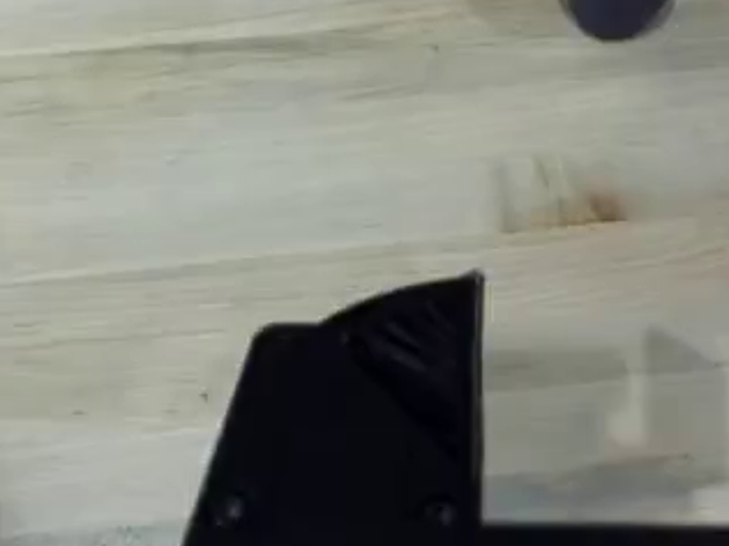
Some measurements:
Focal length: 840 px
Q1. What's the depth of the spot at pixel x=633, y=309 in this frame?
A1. Around 47.6 cm.

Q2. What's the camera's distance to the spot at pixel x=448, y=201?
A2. Around 49.7 cm.

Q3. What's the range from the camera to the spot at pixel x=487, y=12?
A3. Around 51.3 cm.

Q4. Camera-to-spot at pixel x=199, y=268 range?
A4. Around 50.5 cm.

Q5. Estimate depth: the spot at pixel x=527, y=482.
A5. Around 46.8 cm.

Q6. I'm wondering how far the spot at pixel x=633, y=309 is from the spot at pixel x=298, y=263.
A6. Around 19.7 cm.

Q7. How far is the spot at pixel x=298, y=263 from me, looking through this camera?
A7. Around 50.0 cm.

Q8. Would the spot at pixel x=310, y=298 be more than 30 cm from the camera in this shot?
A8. Yes.

